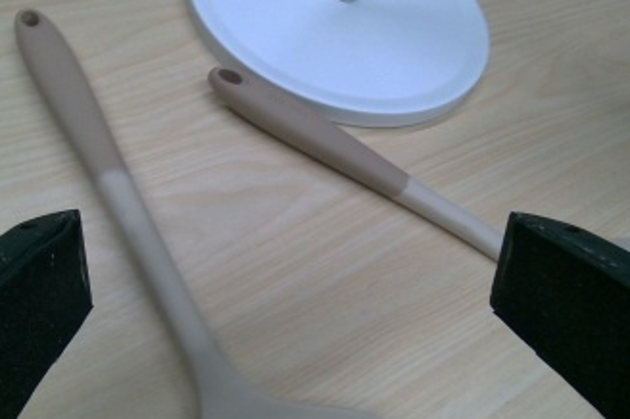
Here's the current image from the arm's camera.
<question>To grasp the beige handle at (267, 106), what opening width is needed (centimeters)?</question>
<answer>~2.1 centimeters</answer>
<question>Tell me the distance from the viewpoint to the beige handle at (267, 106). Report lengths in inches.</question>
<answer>~8.5 inches</answer>
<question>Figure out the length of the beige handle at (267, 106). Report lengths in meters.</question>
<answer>~0.117 meters</answer>
